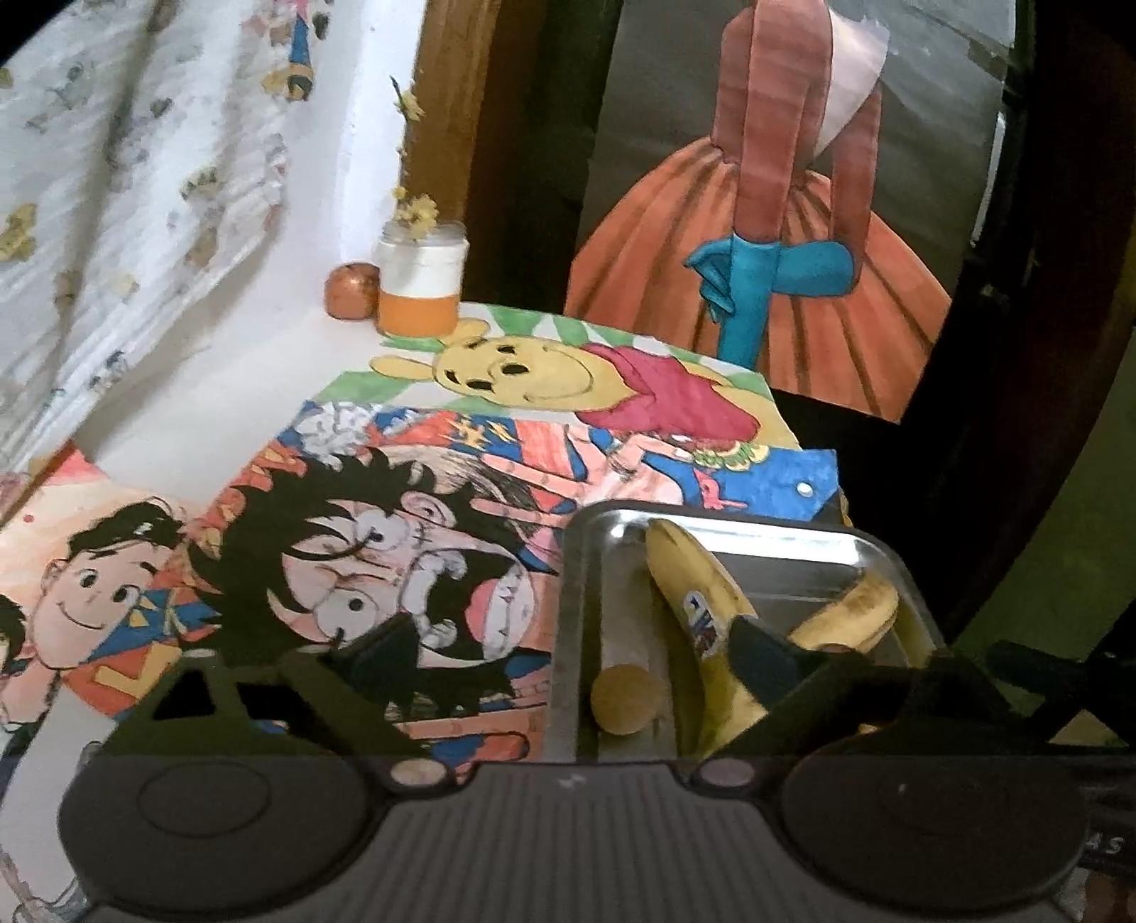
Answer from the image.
The small round tan fruit — how wide is it in reality? Use mm. Digits only. 28
Report the depth value at the steel tray. Use mm. Digits only. 287
ok so the small round tan fruit and the apple, which one is further away from the camera in this shot apple
Quick check: how far is the small round tan fruit at (625, 700) from the apple at (350, 291)? Use mm. Digits only. 455
